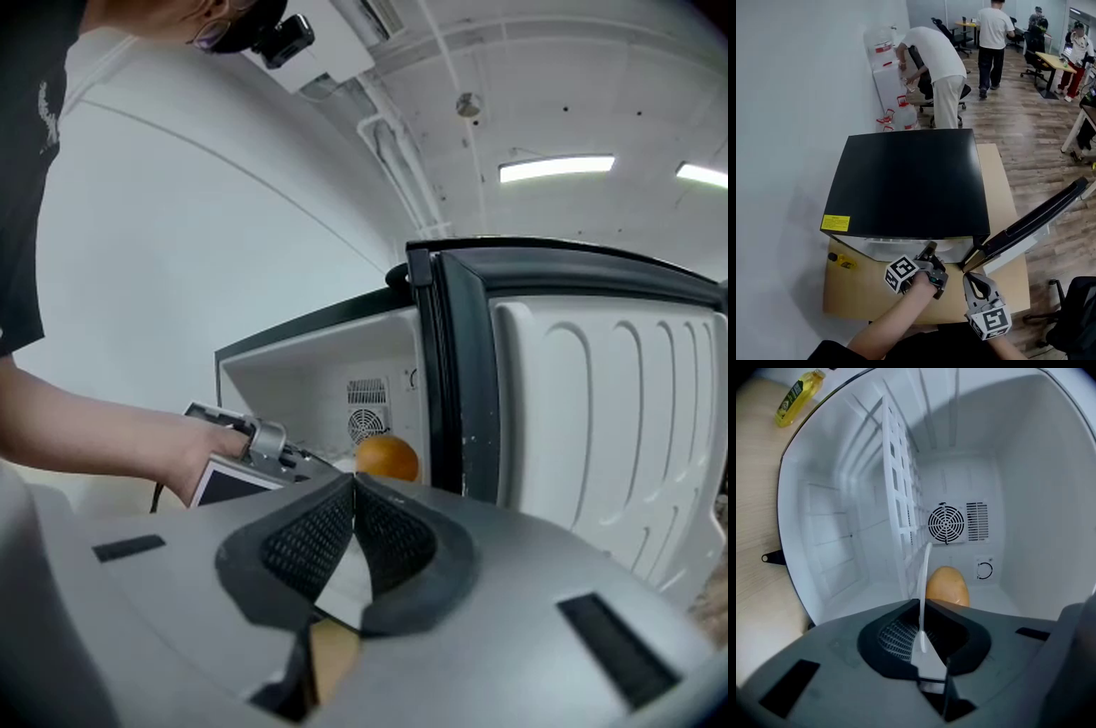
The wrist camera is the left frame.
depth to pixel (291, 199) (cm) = 91.3
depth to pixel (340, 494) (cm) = 9.2
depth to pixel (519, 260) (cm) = 8.9
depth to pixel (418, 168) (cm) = 129.2
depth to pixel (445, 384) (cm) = 10.1
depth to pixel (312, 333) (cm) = 20.8
